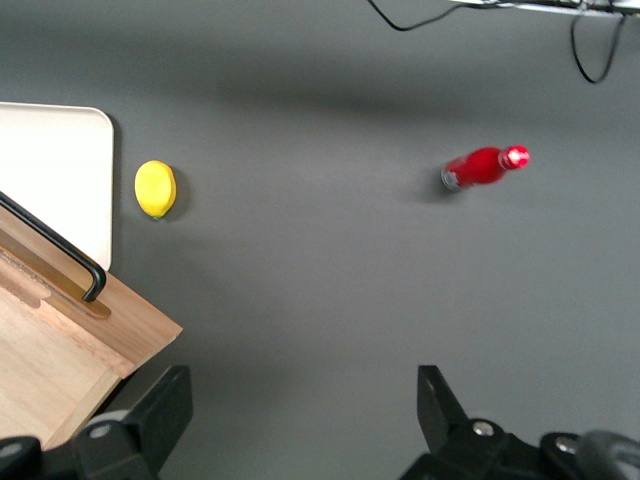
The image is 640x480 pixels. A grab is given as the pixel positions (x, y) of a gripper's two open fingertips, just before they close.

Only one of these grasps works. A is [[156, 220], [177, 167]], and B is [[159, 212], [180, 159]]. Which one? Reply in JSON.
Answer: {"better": "A", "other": "finger_hits_object"}

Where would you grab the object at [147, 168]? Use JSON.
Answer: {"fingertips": [[137, 207], [183, 172]]}

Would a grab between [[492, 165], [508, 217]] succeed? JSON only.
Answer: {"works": false, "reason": "slips"}

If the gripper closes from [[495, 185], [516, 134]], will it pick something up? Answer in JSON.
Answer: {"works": true}

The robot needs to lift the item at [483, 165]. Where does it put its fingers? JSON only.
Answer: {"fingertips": [[494, 143], [505, 180]]}

